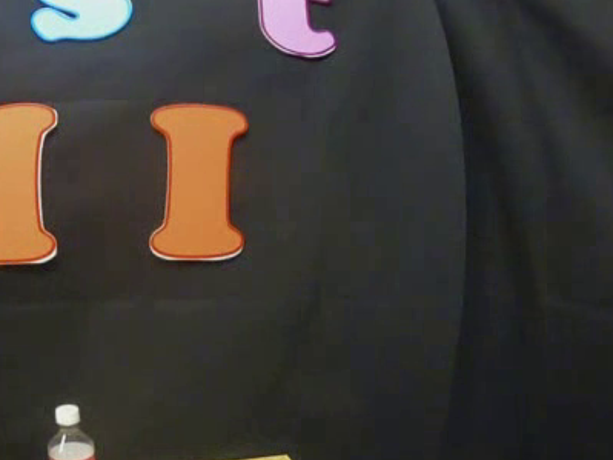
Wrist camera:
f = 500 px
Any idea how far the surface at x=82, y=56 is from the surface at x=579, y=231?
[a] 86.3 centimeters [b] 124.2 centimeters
a

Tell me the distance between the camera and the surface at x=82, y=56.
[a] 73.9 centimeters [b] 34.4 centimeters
a

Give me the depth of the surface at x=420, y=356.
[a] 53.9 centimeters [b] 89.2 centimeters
b

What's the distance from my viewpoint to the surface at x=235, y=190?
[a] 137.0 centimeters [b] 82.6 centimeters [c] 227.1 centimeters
b

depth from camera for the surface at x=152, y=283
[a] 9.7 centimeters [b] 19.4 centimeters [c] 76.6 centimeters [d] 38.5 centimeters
c

